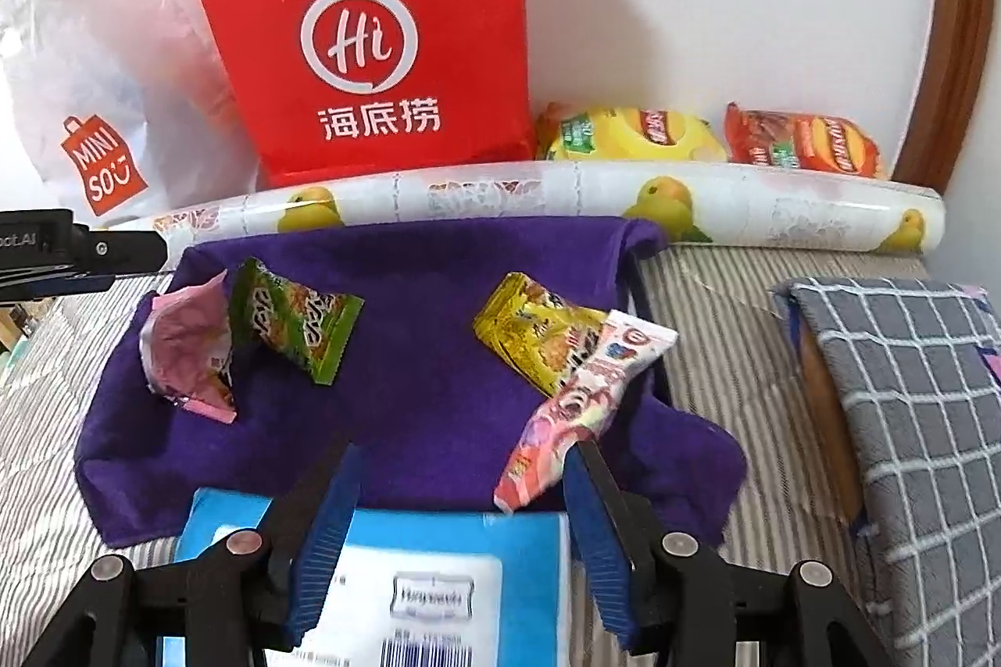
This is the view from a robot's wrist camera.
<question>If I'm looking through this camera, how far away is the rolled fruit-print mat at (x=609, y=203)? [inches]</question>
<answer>12.0 in</answer>
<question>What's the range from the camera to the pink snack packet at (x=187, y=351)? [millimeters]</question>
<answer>255 mm</answer>
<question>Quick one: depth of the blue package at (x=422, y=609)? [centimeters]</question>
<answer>14.1 cm</answer>
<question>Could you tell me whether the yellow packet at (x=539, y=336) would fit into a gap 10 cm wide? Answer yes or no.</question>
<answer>yes</answer>
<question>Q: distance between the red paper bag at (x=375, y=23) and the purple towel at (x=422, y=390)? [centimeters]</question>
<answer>24.2 cm</answer>
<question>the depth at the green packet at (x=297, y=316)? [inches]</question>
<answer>10.7 in</answer>
